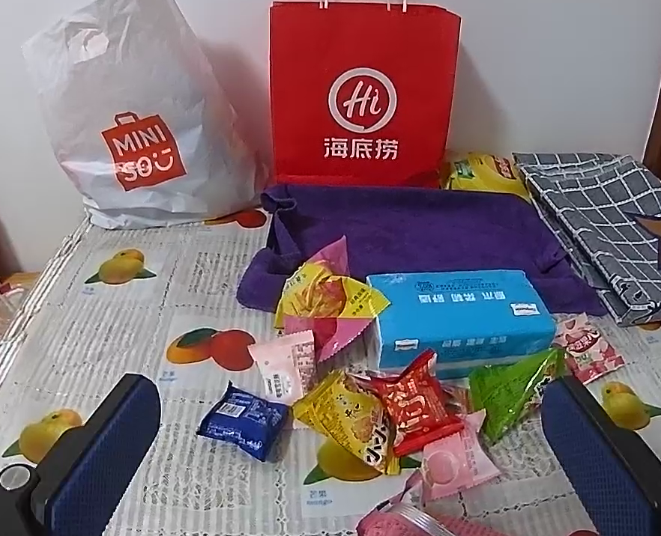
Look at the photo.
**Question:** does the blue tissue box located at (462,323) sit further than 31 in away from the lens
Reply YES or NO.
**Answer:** NO

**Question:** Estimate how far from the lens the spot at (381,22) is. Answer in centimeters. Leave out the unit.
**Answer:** 47.5

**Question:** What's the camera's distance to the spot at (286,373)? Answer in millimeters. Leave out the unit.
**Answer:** 351

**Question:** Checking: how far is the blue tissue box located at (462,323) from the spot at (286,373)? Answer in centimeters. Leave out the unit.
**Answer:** 14.3

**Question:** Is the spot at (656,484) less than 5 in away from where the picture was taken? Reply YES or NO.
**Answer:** YES

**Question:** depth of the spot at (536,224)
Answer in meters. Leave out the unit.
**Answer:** 0.534

